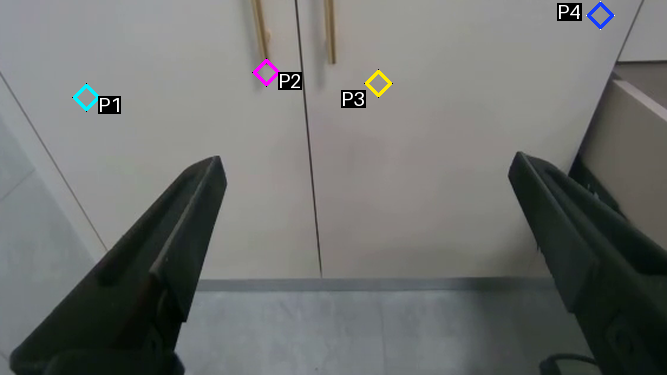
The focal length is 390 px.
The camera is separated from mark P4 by 45.1 cm.
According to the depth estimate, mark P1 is 51.9 cm from the camera.
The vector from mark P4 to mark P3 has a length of 27.6 cm.
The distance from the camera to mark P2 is 50.1 cm.
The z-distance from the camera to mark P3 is 50.9 cm.
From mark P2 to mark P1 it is 24.6 cm.
